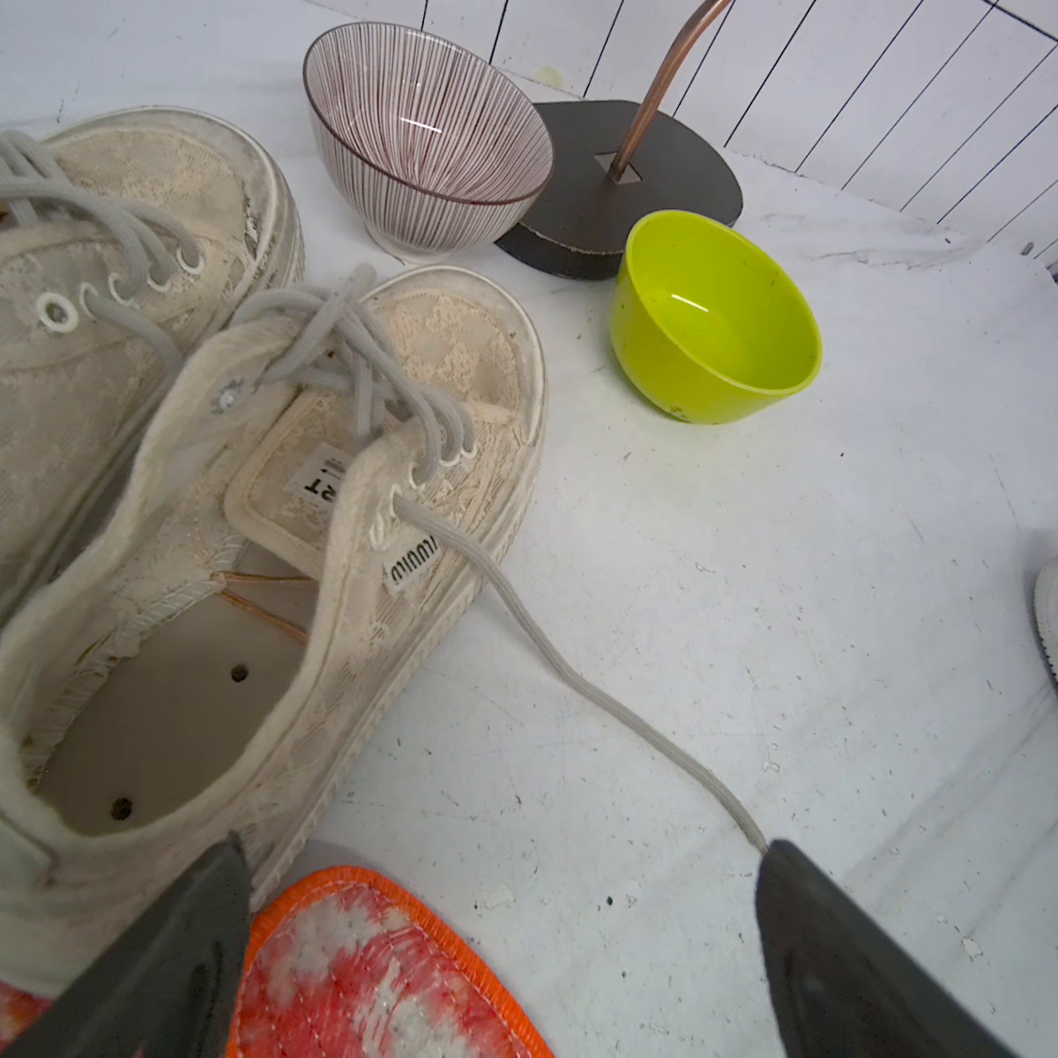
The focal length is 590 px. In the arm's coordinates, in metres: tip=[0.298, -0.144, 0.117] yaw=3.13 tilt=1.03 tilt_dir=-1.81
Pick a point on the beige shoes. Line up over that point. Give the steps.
Beige shoes: at (209, 596)
Going straight down, the gripper lands at: (369, 878)
Offset right in the picture ≈ -0.056 m
Offset up in the picture ≈ 0.066 m
Picture right, in the arm's axes = (cos(yaw), sin(yaw)) = (cos(3.13), sin(3.13)) = (-1.000, 0.012)
Picture up, in the arm's axes = (-sin(yaw), cos(yaw)) = (-0.012, -1.000)
Move = offset right * picture right + offset up * picture up = -0.056 * (-1.000, 0.012) + 0.066 * (-0.012, -1.000) = (0.055, -0.067) m
Goal = tip + move = (0.298, -0.144) + (0.055, -0.067) = (0.353, -0.211) m
Length of the move = sqrt(0.055^2 + (-0.067)^2) = 0.087 m
Lined up before moving (within 0.02 m)? 0.087 >= 0.02, so no
